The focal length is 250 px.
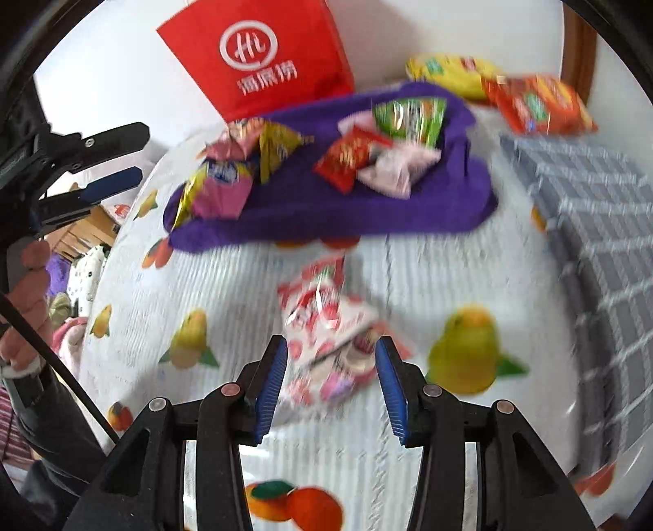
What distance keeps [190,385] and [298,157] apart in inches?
10.98

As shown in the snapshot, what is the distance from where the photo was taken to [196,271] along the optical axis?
0.255m

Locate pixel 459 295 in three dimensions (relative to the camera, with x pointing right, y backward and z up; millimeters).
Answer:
(94, -167, -13)

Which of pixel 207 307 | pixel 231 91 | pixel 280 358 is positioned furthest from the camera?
pixel 231 91

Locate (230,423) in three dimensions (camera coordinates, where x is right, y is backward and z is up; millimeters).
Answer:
(-30, -62, -43)

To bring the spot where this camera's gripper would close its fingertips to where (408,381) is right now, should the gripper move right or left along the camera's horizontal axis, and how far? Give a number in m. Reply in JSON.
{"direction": "right", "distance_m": 0.027}

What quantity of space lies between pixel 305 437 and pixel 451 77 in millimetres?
457

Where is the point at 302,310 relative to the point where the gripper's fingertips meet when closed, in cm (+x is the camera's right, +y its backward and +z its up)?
(-2.3, -5.3, 1.3)

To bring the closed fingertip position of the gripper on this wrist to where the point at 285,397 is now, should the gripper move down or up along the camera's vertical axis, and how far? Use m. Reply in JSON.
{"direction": "down", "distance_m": 0.051}

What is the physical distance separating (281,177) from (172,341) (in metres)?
0.221

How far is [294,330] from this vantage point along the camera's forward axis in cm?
18.1

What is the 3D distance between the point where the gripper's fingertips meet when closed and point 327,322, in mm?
46

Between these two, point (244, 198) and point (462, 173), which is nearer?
point (462, 173)

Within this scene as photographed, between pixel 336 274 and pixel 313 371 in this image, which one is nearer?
pixel 313 371

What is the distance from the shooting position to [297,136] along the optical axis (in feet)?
0.880

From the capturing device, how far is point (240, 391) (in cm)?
7.4

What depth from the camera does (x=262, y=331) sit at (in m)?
0.199

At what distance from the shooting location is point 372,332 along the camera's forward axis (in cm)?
16.3

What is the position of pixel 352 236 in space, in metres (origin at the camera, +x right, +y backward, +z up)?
(0.017, -0.211, 0.036)

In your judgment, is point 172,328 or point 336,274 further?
point 172,328

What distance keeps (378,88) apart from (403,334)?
0.410 meters

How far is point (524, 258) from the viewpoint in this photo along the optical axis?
161 mm

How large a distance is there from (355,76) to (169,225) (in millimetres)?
410

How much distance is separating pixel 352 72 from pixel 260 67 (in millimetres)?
185

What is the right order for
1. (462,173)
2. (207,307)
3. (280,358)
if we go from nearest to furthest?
(280,358), (462,173), (207,307)

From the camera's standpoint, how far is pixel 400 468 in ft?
0.412

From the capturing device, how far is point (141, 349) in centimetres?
23.1
